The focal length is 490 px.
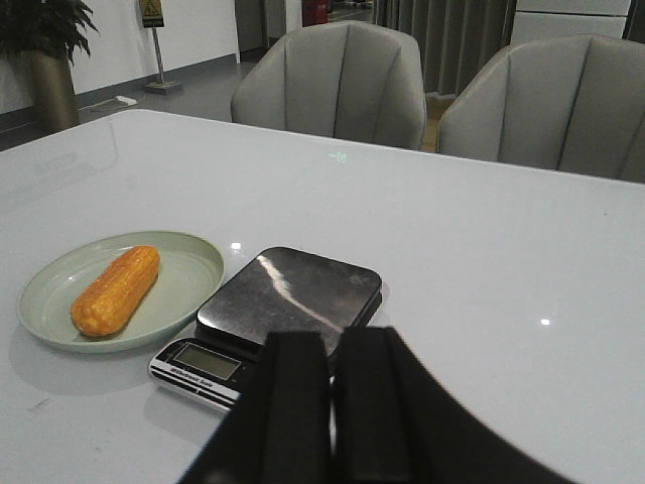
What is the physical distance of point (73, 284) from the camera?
538 millimetres

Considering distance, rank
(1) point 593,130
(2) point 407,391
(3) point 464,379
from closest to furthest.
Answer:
(2) point 407,391 < (3) point 464,379 < (1) point 593,130

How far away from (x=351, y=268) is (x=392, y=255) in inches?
4.39

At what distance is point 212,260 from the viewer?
0.56 metres

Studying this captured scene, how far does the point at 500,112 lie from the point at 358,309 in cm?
80.4

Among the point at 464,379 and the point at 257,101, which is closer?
the point at 464,379

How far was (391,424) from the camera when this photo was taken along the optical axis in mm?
88

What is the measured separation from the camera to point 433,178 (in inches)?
31.40

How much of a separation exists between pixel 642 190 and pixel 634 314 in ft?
1.09

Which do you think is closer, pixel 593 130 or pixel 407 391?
pixel 407 391

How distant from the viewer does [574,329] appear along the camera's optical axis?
48.4cm

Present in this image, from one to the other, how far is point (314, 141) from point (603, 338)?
2.036ft

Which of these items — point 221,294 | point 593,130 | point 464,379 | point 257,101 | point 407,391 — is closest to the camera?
point 407,391

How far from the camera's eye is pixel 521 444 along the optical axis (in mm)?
376

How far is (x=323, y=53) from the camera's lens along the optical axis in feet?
4.07

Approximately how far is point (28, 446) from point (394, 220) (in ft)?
1.56

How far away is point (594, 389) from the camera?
419mm

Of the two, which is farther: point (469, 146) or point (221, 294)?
point (469, 146)

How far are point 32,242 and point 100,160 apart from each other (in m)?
0.28

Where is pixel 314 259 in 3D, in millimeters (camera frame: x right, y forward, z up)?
(-5, 521, -31)

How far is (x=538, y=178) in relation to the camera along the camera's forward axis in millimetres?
793

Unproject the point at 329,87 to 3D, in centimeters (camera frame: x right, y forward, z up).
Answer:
(2.4, 126.2, 36.3)

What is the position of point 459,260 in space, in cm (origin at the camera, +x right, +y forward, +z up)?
(16.5, 58.9, -3.6)
